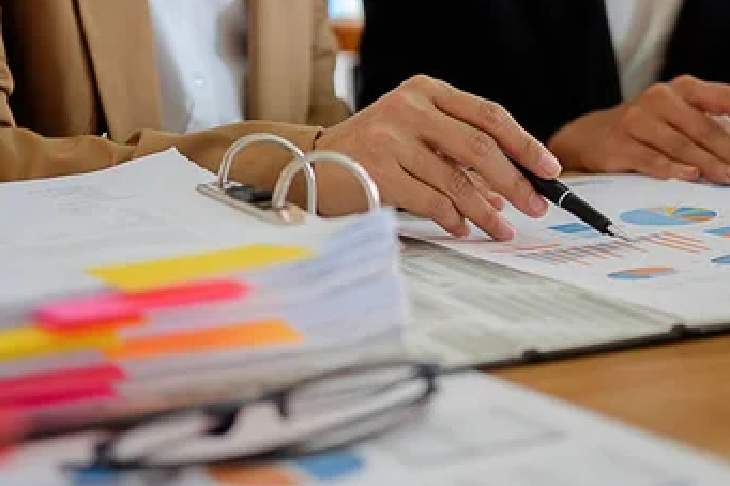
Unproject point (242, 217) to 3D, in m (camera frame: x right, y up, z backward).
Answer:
(-0.05, 0.01, -0.56)

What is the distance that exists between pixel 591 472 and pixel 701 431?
2.7 inches

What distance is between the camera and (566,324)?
57cm

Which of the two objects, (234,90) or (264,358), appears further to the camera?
(234,90)

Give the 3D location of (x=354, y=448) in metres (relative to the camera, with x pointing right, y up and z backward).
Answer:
(0.00, -0.07, -0.41)

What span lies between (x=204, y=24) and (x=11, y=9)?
231 millimetres

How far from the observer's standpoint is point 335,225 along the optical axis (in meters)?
0.52

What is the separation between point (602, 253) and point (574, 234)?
0.06 meters

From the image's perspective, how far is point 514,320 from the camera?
0.58m

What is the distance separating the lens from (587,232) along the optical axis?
0.77 metres

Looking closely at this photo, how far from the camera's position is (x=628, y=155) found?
39.4 inches

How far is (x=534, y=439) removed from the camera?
1.38ft

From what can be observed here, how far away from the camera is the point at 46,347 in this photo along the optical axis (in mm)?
418

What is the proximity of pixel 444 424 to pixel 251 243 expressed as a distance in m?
0.11

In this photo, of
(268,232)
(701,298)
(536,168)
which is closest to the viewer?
(268,232)

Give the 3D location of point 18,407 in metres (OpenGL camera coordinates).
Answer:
(-0.11, -0.05, -0.41)

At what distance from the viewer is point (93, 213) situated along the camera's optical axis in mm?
592

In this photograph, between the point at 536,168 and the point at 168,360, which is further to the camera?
the point at 536,168

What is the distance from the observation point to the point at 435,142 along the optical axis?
77 centimetres

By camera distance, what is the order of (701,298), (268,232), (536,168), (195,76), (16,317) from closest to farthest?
(16,317) → (268,232) → (701,298) → (536,168) → (195,76)

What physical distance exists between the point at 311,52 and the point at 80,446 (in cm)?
103

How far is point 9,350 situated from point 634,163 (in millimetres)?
671

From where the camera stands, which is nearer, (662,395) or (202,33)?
(662,395)
